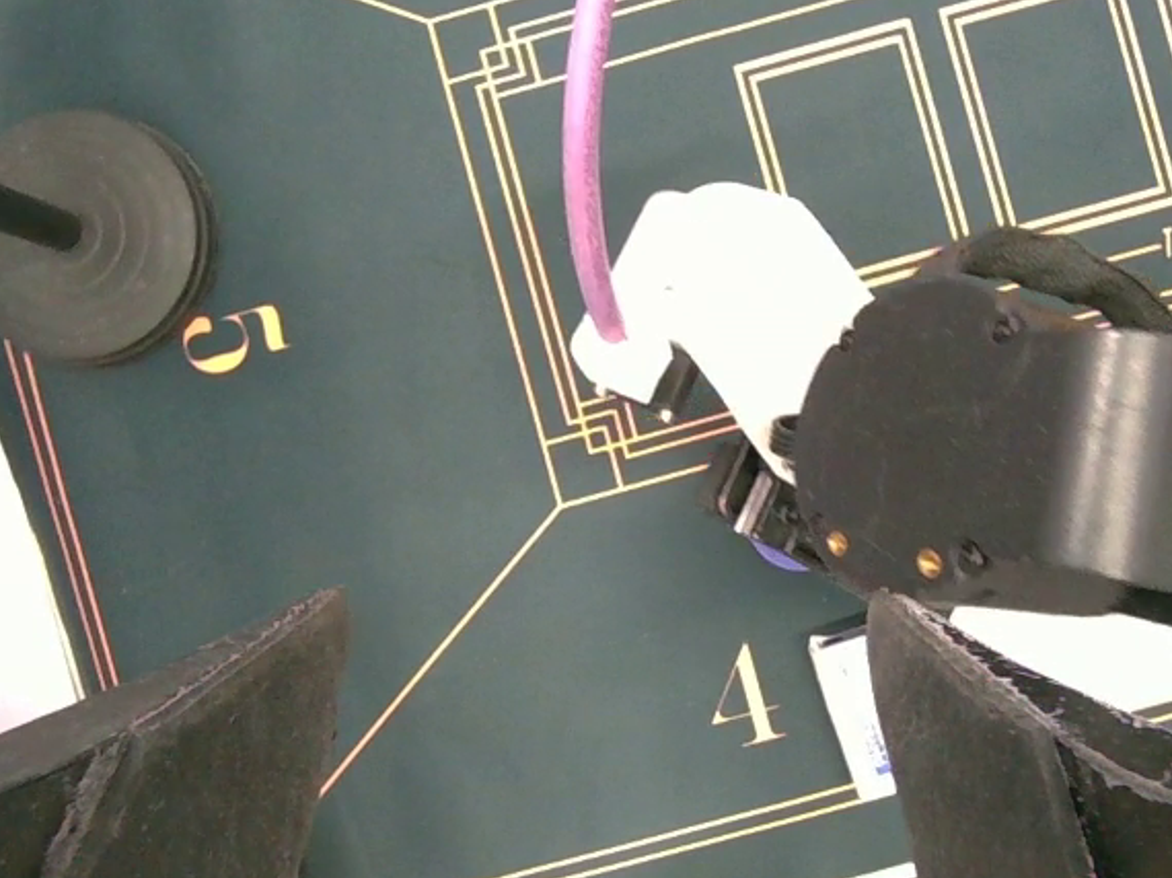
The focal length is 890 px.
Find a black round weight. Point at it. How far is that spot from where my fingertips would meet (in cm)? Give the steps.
Where the fingertips would meet: at (607, 605), depth ≈ 14.8 cm
Black round weight: at (87, 303), depth ≈ 36.7 cm
Forward = object depth − fingertip depth = 36.7 − 14.8 = 21.9 cm
Right of the fingertips ≈ -23.0 cm
Down from the fingertips ≈ -9.0 cm
Total distance = √(forward² + right² + down²) = √(21.9² + (-23.0)² + (-9.0)²) = 33.0 cm
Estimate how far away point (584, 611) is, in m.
0.38
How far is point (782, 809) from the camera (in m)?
0.38
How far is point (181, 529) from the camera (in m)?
0.39
